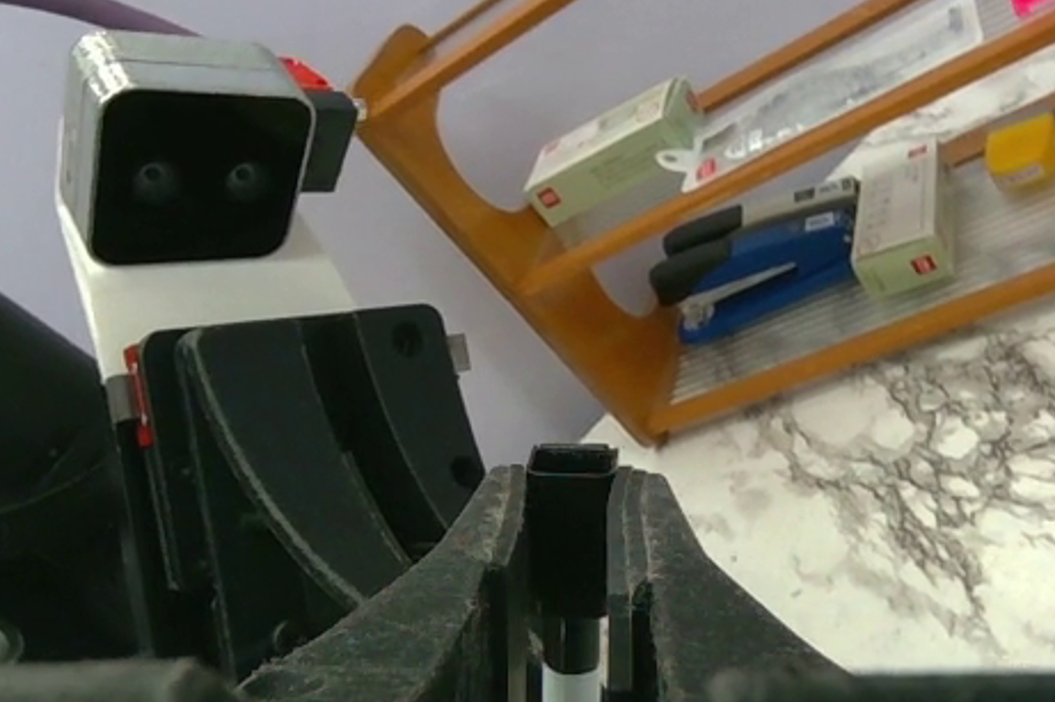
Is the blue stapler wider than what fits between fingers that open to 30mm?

Yes.

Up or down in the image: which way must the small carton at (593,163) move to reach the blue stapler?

down

